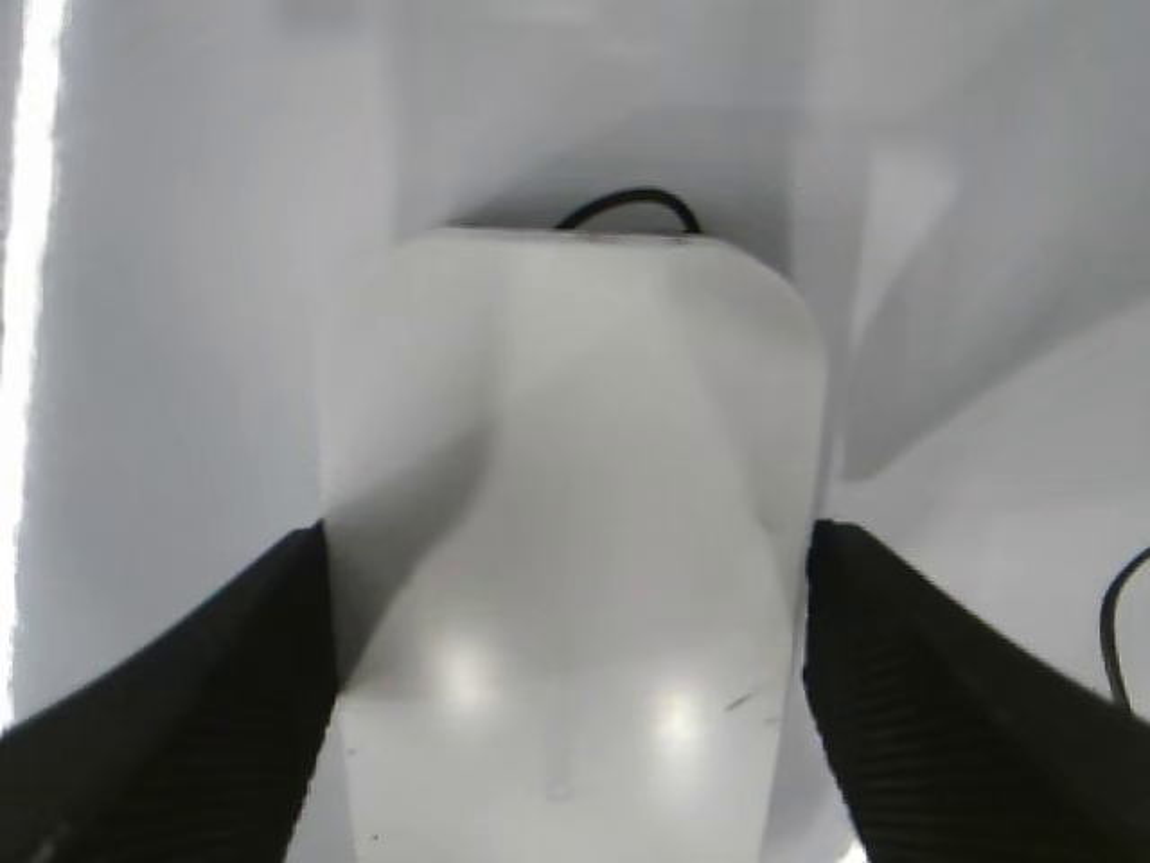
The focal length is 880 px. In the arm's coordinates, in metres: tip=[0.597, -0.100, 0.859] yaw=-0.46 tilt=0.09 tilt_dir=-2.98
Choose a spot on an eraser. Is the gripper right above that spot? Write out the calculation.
Eraser: pixel (575, 538)
Where the gripper would land: (570, 584)
Gap right in the image ≈ 0.000 m
Gap up in the image ≈ 0.013 m
Image right, in the arm's axes = (cos(yaw), sin(yaw)) = (cos(-0.46), sin(-0.46)) = (0.896, -0.444)
Image up, in the arm's axes = (-sin(yaw), cos(yaw)) = (0.444, 0.896)
Move = gap right × image right + gap up × image up = 0.000 × (0.896, -0.444) + 0.013 × (0.444, 0.896) = (0.006, 0.012) m
Target = tip + move = (0.597, -0.100) + (0.006, 0.012) = (0.603, -0.088) m
Distance to move = √(0.006² + 0.012²) = 0.013 m
Lined up (within 0.02 m)? 0.013 < 0.02, so yes
